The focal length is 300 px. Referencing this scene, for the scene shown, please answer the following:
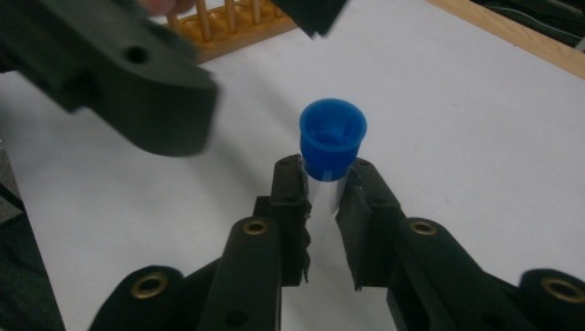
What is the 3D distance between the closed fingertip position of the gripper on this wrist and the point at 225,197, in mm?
130

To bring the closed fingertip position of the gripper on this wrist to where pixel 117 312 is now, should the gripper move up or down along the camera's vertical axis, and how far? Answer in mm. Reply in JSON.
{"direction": "down", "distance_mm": 18}

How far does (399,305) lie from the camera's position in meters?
0.069

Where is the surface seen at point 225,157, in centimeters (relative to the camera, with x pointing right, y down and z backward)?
(-5.5, -0.6, -24.8)

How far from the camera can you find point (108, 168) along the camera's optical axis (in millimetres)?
238

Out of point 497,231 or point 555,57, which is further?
point 555,57

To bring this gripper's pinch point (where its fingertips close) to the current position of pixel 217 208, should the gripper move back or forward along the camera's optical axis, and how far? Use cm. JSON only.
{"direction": "forward", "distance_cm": 11.0}

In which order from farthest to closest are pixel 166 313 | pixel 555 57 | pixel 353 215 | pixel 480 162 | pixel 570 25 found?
pixel 570 25
pixel 555 57
pixel 480 162
pixel 353 215
pixel 166 313

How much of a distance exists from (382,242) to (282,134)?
0.645 feet

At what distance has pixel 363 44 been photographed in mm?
347

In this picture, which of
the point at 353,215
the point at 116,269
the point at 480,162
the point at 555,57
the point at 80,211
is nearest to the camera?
the point at 353,215

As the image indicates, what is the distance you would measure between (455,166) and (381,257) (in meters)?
0.210

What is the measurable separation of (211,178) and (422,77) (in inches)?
9.48

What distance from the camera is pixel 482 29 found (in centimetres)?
37.6

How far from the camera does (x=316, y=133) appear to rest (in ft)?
0.259

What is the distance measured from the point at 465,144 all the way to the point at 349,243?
22.9 centimetres

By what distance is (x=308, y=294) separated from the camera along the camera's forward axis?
0.190 metres

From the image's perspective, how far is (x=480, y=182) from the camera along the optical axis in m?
0.243

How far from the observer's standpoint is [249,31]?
33.1cm

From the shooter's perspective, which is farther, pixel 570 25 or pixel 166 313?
pixel 570 25

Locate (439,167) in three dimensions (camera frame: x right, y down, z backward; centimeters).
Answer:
(12.3, 0.2, -25.0)

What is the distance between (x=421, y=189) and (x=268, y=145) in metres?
0.130

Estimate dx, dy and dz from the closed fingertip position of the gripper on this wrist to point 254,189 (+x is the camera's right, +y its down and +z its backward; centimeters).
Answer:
(-3.8, 1.3, -12.0)

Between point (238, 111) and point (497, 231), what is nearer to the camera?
point (497, 231)

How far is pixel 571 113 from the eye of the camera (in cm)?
29.4

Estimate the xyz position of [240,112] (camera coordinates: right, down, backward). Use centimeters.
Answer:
(-4.7, -4.9, -27.8)

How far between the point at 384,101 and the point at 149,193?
0.226m
